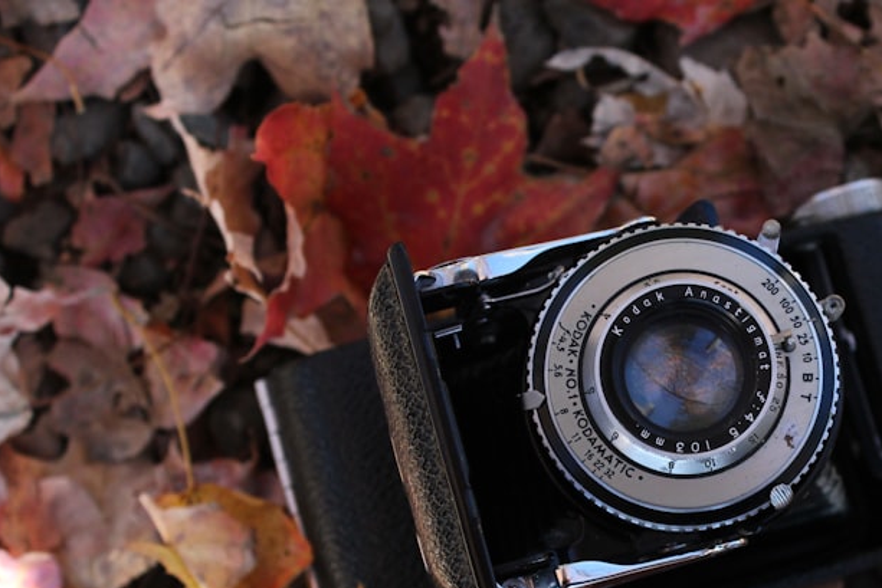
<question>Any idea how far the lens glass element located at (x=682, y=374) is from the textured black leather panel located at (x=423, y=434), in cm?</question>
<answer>Around 4.8 centimeters.</answer>
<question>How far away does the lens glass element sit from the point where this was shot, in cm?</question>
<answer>Looks like 37.3 centimeters.</answer>
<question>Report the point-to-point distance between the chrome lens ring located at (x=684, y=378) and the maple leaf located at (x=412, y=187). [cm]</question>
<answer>They're about 10.8 centimeters apart.</answer>
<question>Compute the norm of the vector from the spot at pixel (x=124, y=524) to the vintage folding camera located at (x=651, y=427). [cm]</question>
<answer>That's roughly 15.3 centimeters.</answer>
